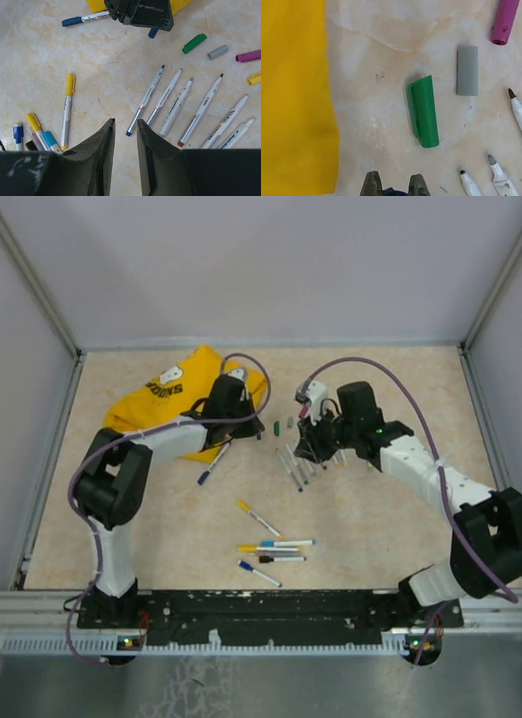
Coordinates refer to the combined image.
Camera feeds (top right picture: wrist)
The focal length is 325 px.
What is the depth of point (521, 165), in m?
0.237
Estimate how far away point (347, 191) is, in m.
0.184
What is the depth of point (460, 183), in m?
0.216
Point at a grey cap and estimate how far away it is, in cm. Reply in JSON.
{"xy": [466, 70], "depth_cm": 20.0}
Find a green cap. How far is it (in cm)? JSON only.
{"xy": [422, 111], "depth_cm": 18.9}
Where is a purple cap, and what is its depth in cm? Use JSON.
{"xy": [506, 10], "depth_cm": 20.7}
